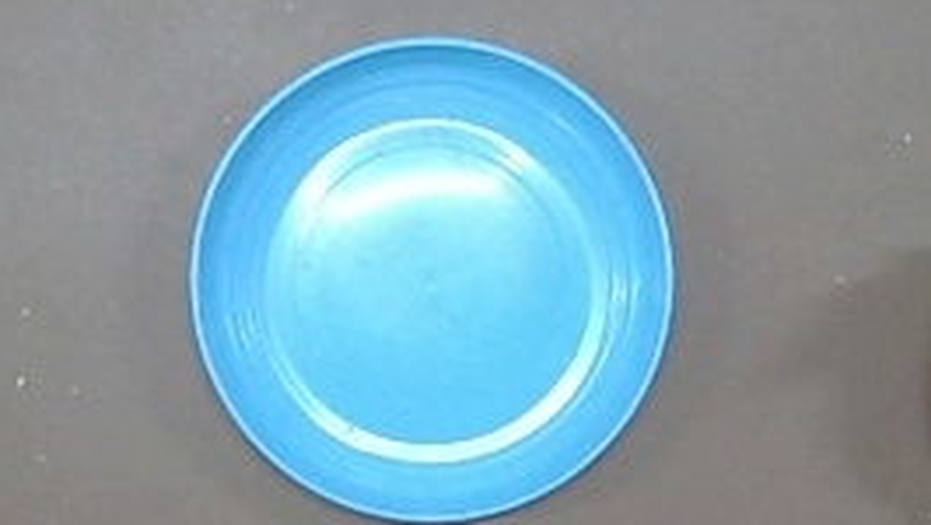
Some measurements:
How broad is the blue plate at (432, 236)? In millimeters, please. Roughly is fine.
roughly 198 mm
